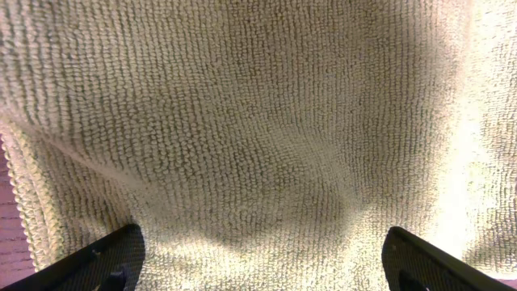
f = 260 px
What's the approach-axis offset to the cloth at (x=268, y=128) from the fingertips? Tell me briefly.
The axial distance from the jaws to the cloth at (x=268, y=128) is 1.9 centimetres.

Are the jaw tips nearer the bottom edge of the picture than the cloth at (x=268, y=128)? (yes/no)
Yes.

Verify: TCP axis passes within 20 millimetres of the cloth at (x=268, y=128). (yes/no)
No.

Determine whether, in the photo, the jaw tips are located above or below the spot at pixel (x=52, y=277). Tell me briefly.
In the photo, the jaw tips are above the spot at pixel (x=52, y=277).

